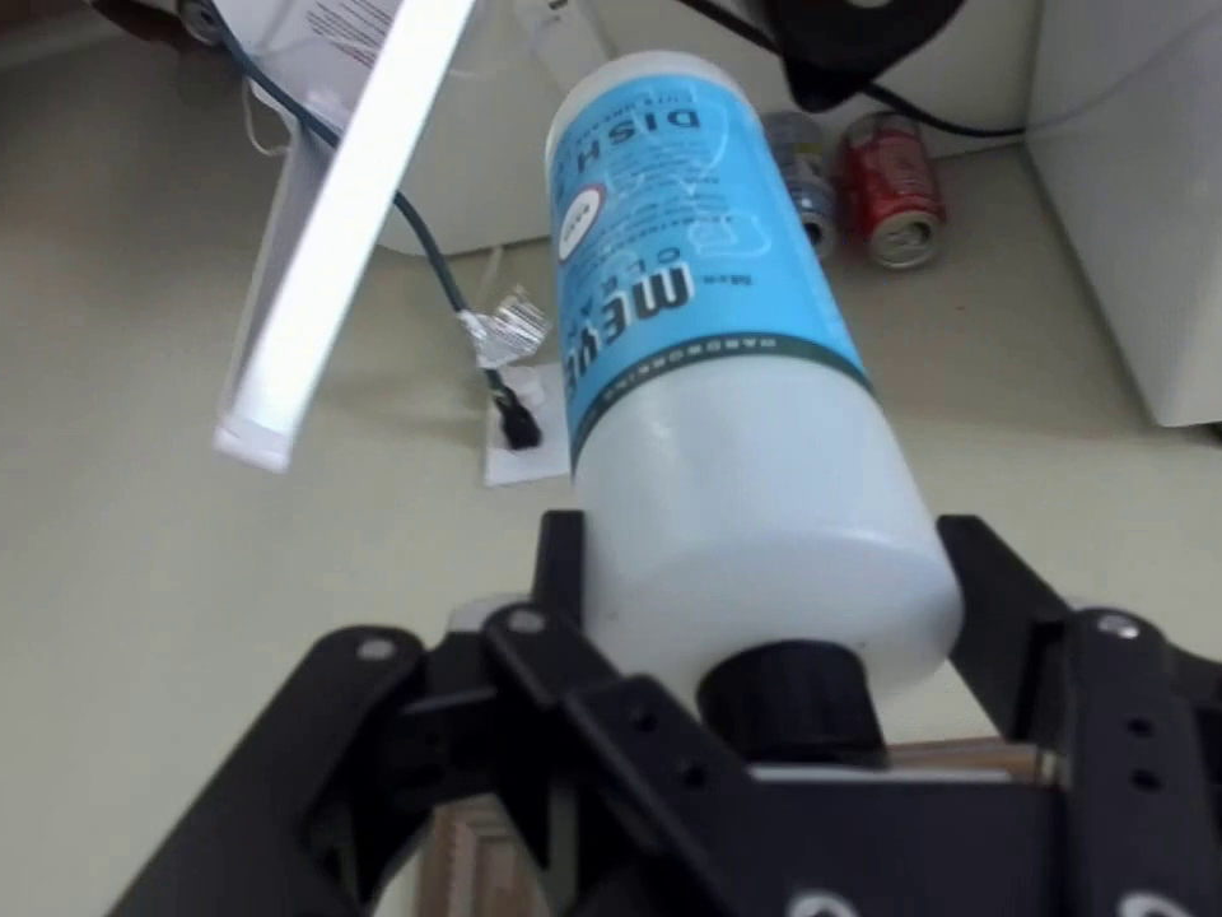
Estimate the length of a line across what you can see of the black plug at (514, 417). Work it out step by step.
True size ≈ 4.9 cm
Endpoints: (500, 390), (529, 447)
Size in pixels = sqrt((529 - 500)^2 + (447 - 390)^2) = 64 px
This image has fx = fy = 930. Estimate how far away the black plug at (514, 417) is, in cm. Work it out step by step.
Depth = focal length * true size / size in pixels = 930 * 4.9 / 64 = 71.2 cm
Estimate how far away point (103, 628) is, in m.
0.743
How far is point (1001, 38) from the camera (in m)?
0.677
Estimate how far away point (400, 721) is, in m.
0.109
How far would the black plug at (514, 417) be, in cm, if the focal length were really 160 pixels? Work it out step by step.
Depth = focal length * true size / size in pixels = 160 * 4.9 / 64 = 12.2 cm
